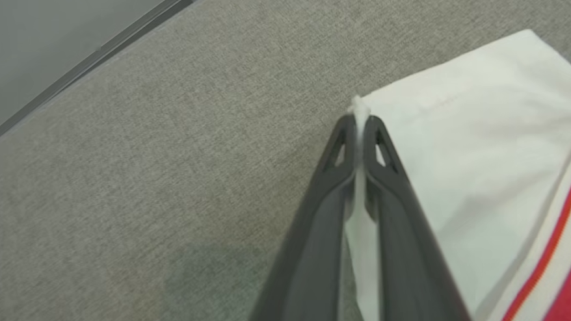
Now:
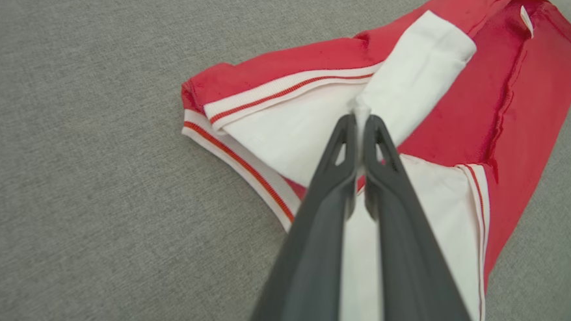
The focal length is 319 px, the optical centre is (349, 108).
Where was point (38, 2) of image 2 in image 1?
[137, 272]
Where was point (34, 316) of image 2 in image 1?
out of view
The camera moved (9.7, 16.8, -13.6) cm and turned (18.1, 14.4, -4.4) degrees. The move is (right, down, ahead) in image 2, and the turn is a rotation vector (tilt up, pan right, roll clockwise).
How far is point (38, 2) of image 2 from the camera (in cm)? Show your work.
Same point in image 1: (137, 272)
Lens distortion: too large to triangulate
Depth ≈ 21.2 cm
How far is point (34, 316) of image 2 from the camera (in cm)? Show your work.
Same point in image 1: out of view, so can't triangulate
Depth ≈ 13.0 cm
